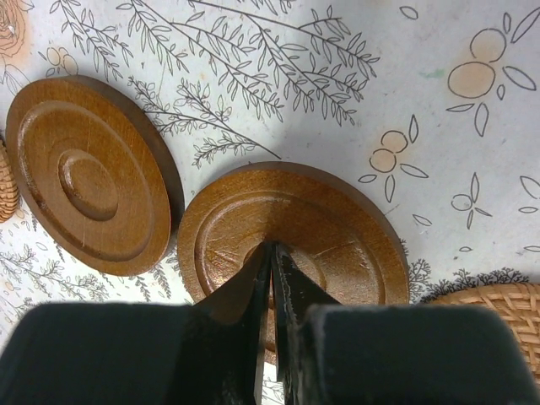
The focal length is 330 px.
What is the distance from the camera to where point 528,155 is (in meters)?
0.104

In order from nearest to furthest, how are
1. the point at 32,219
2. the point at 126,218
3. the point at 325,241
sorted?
the point at 325,241, the point at 126,218, the point at 32,219

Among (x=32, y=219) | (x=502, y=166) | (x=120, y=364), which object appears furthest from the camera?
(x=32, y=219)

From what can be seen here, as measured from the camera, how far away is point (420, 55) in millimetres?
103

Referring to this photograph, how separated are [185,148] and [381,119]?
0.281 ft

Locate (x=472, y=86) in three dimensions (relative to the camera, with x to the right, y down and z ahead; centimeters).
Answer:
(6.2, -3.7, 10.2)

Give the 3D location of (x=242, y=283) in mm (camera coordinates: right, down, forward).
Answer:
(-9, 22, 93)

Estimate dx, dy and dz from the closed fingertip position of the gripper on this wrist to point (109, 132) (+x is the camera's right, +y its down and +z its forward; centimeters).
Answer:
(-7.5, -5.2, 0.2)

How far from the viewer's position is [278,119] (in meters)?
0.129

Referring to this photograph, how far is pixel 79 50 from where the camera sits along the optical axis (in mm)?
149

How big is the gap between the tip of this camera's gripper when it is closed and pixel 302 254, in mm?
17

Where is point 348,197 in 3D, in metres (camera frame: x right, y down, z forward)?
(0.028, -0.003, 0.121)

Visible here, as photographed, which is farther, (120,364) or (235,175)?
(235,175)

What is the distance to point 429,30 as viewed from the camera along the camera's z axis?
3.93 inches

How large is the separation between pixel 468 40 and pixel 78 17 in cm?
15.3

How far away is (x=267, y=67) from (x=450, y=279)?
0.109 m

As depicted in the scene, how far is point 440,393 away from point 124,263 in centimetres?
18.6

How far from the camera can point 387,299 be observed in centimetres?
13.4

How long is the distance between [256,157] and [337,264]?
56 mm

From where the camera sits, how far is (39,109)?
160 mm

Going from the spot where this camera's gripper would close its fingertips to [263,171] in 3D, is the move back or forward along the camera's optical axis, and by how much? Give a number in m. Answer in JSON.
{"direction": "back", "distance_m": 0.021}

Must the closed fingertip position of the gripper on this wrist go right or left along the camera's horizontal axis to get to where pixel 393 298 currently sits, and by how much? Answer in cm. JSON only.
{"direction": "right", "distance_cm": 5.0}

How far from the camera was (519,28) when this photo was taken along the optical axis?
0.302ft

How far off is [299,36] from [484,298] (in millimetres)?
118

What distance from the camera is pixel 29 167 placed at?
0.603 ft

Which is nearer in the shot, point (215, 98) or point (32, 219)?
point (215, 98)

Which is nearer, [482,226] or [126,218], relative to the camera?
[482,226]
